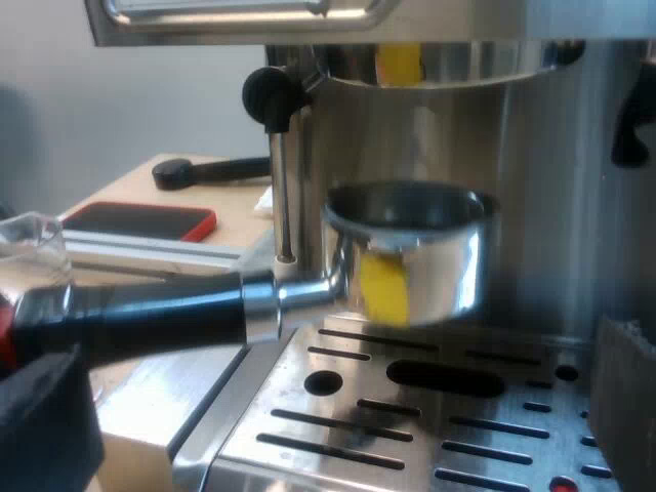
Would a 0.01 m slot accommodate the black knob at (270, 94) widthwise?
No.
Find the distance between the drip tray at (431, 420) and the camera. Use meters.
Roughly 0.277 m.
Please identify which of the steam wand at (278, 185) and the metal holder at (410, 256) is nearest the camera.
It looks like the metal holder is nearer.
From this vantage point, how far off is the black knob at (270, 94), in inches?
Roughly 11.7 in from the viewpoint.
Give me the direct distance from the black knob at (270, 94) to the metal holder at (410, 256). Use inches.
Roughly 5.2 in.
